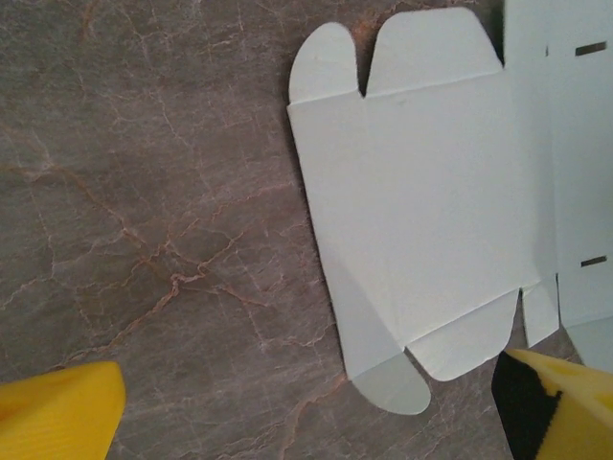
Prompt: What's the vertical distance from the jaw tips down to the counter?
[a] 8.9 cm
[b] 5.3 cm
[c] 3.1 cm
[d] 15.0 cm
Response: a

